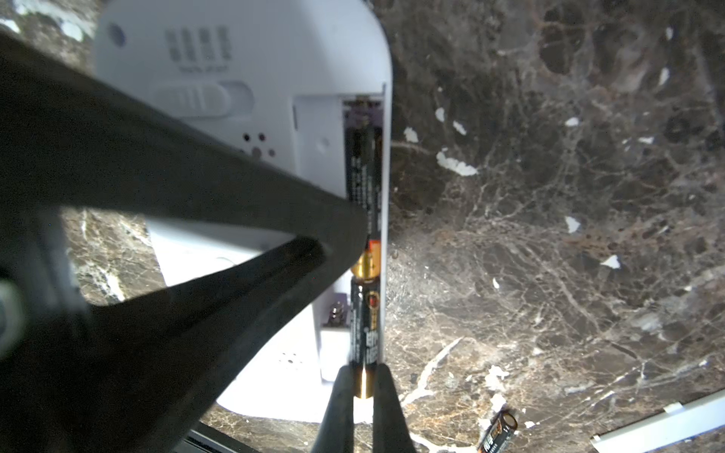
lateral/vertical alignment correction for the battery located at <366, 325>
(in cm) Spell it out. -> right zero centimetres and up two centimetres
